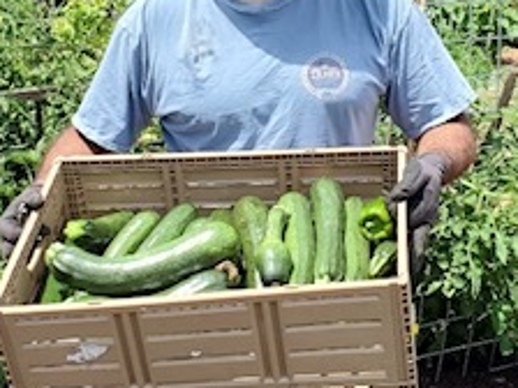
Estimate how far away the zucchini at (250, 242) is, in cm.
234.4
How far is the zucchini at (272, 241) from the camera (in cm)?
217.0
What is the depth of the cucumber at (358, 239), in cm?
226.5
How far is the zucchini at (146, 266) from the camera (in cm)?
222.1
